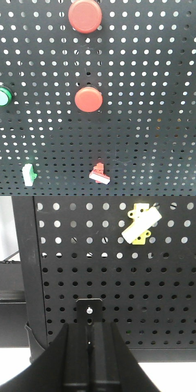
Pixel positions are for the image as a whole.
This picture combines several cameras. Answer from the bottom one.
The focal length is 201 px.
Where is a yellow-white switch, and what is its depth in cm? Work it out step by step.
Position in the image: (139, 222)
Endpoints: (127, 242), (149, 207)
Apparent size = sqrt((149 - 127)^2 + (242 - 207)^2) = 41 px
True size: about 3.6 cm
Depth = focal length * true size / apparent size = 201 * 3.6 / 41 = 17.6 cm
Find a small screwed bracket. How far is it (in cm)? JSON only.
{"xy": [89, 308], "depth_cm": 22.9}
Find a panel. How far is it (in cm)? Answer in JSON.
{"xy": [167, 298], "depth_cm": 22.5}
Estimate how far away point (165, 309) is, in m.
0.231
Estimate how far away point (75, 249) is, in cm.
20.7
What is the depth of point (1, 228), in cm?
88.8
